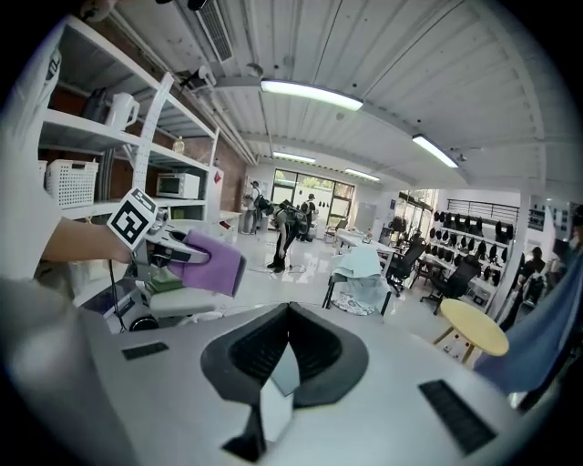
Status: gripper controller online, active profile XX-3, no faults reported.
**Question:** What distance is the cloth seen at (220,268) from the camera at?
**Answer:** Around 0.26m.

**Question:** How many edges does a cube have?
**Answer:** 12

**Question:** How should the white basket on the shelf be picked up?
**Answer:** Hold both sides and keep it level

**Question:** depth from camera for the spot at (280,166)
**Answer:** That's 4.28m.

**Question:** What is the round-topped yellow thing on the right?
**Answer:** A stool or small table

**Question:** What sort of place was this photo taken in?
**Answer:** A workshop or lab-like room

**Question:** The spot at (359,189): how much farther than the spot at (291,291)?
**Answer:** Close to 2.74m.

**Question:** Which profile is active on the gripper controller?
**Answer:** XX-3

